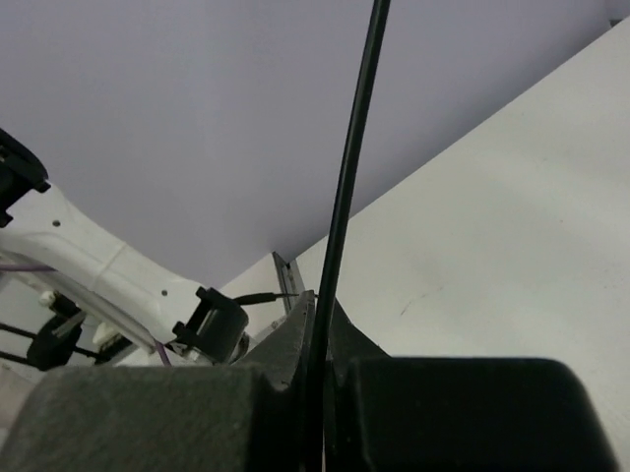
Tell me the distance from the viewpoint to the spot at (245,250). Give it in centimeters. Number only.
74.0

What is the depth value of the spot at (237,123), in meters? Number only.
0.627

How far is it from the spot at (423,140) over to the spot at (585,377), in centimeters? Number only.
48.9

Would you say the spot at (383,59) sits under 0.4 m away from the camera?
no

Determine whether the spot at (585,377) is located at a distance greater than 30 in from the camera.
no

